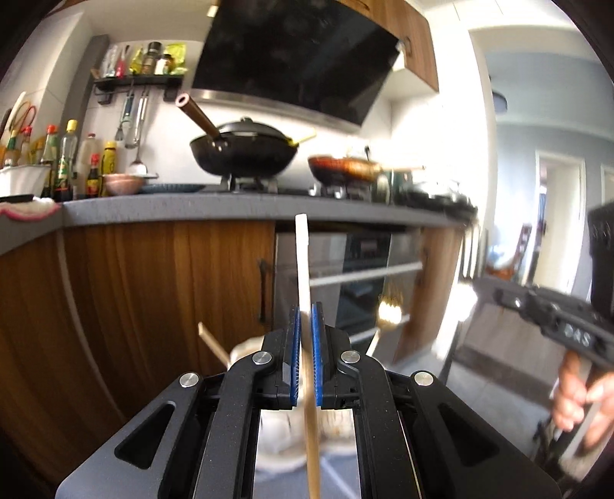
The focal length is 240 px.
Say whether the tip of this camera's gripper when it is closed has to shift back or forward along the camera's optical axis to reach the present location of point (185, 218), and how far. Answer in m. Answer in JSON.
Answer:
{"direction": "forward", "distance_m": 0.249}

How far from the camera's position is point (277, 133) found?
2.062 feet

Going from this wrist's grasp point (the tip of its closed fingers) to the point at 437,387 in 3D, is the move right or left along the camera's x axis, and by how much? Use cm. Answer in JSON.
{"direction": "right", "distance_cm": 4.2}

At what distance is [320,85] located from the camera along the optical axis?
0.893 meters

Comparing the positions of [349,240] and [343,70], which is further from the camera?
[343,70]

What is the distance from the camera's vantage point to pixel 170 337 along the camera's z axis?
1.425 feet

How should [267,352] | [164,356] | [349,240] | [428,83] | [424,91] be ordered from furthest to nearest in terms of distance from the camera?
[424,91] > [428,83] > [349,240] > [164,356] > [267,352]

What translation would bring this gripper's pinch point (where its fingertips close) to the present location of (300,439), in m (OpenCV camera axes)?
(-0.006, 0.138, 0.040)

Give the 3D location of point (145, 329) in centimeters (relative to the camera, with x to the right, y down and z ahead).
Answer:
(-34.4, 16.1, 39.9)

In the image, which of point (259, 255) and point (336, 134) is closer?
point (259, 255)

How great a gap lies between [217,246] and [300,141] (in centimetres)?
39.6

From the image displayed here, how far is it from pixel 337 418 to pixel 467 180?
1.229 meters

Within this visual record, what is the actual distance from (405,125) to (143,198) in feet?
4.891

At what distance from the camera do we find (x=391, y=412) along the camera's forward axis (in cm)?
5.4

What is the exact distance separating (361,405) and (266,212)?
1.413ft

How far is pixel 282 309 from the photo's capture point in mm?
567

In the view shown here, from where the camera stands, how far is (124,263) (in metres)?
0.354

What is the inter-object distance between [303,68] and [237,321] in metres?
1.018

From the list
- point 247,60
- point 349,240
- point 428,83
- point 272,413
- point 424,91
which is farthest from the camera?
point 424,91

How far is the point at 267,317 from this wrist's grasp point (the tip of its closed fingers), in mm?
444

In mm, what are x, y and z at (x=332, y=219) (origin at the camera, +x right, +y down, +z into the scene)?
(61, -80, 552)

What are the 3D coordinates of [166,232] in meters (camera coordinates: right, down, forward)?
(-0.265, -0.039, 0.388)

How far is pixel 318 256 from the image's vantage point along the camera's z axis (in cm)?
58.9

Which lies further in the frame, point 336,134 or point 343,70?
point 336,134

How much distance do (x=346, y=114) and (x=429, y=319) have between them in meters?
1.136

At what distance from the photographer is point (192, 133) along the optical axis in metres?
0.815

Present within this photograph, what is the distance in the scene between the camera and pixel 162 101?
69.5 cm
